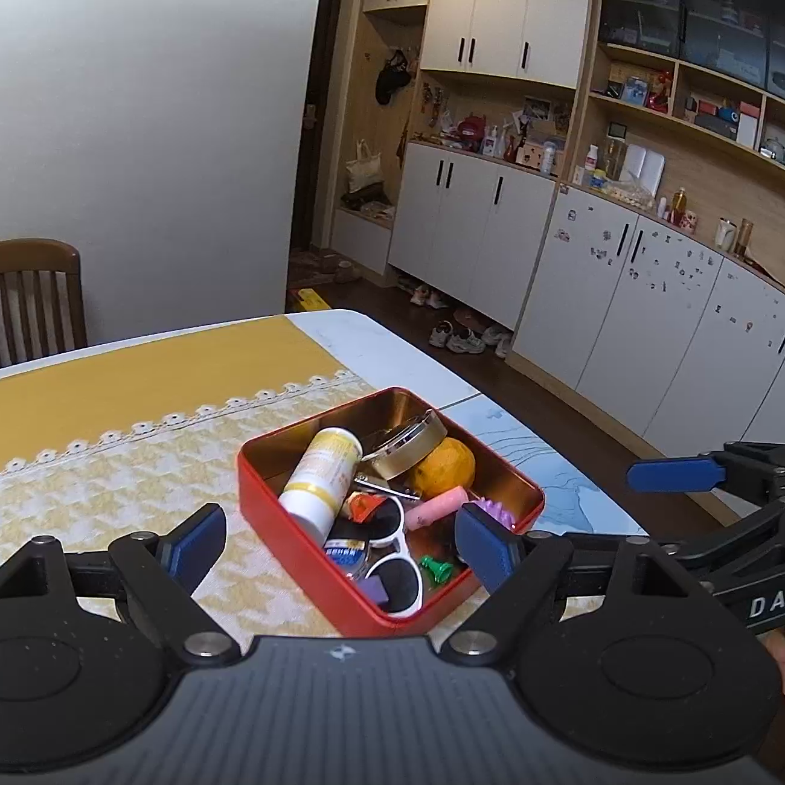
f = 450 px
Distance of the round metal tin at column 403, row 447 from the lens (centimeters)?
I'd say 34.5 centimeters.

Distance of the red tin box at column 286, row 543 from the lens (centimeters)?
I'd say 29.4 centimeters.

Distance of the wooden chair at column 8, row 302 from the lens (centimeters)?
I'd say 88.0 centimeters.

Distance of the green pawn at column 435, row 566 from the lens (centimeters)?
I'd say 31.7 centimeters.

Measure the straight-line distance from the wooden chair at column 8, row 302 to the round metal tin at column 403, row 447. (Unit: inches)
Around 41.9 inches, point to point.

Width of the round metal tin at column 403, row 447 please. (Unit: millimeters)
I'd put it at 33 millimeters.

